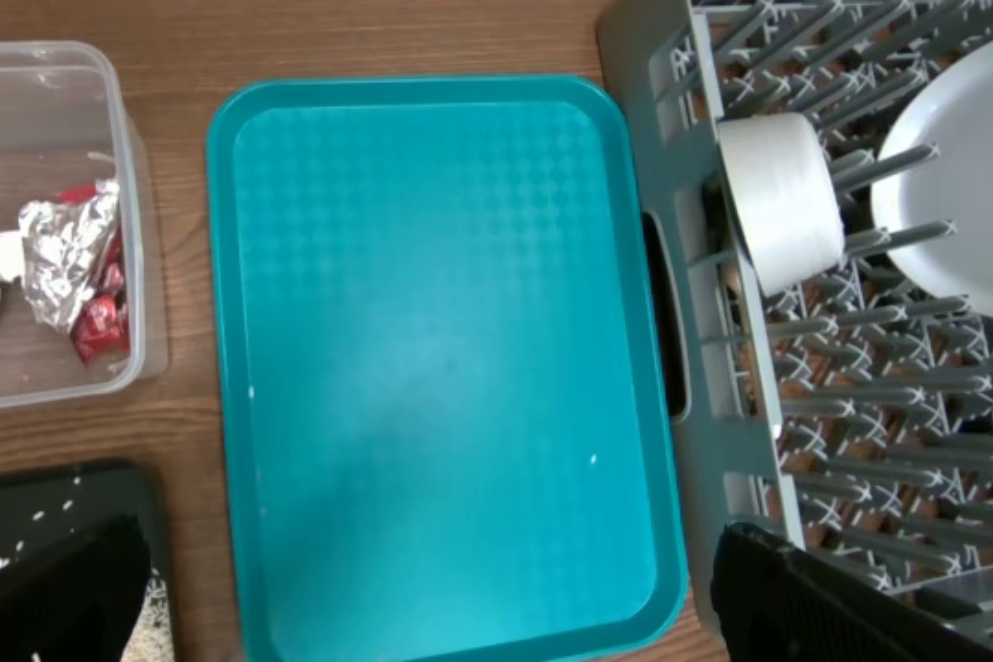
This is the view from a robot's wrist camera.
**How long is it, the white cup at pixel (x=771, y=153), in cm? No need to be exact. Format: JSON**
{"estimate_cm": 10}

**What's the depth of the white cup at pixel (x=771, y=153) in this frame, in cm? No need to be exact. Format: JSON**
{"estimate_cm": 34}

